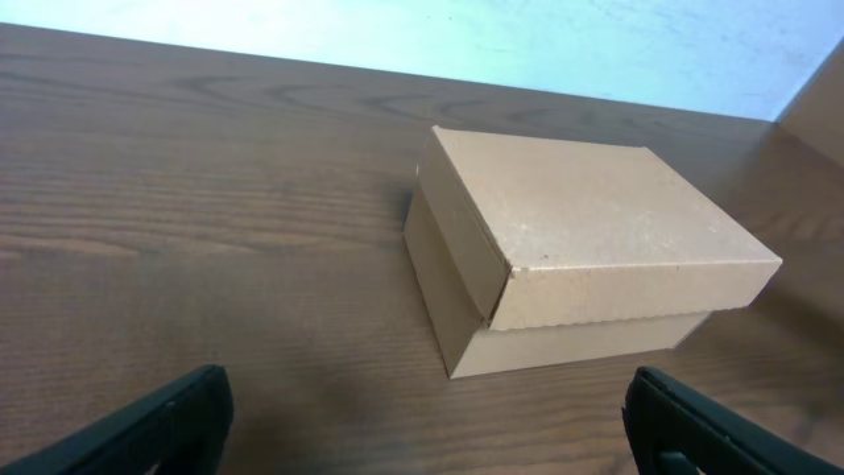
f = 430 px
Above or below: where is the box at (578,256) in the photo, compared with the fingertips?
In the photo, the box at (578,256) is above the fingertips.
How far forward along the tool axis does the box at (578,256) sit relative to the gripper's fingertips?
Something like 119 millimeters.
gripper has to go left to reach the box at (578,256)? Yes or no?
No.
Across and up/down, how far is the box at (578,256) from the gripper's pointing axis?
Shift 77 millimeters to the right and 31 millimeters down.
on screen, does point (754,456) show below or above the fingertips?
In the image, point (754,456) is below the fingertips.
